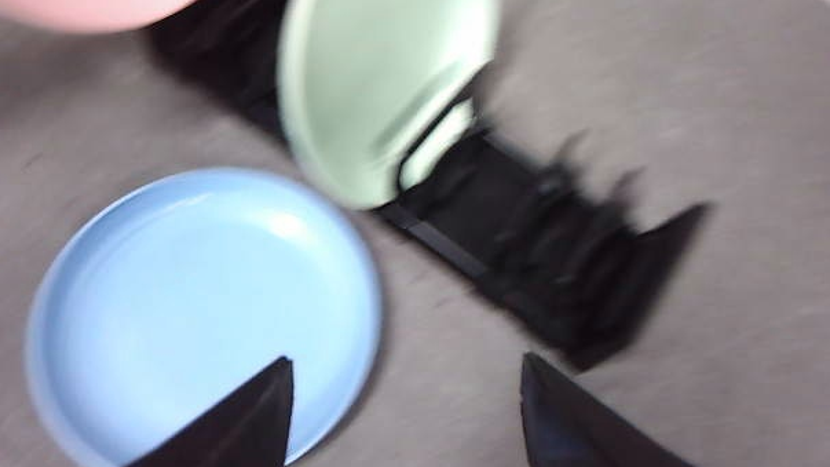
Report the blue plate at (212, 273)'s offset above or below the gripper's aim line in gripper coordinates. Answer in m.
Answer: down by 0.106
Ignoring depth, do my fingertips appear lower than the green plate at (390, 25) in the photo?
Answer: Yep.
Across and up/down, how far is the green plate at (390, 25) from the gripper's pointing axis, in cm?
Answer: left by 1.1, up by 4.8
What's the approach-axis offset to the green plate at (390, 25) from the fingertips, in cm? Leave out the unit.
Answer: 32.6
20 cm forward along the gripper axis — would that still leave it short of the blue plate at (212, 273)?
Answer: Yep.
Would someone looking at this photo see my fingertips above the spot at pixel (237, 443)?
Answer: Yep.
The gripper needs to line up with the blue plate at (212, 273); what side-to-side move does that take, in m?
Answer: left by 0.129
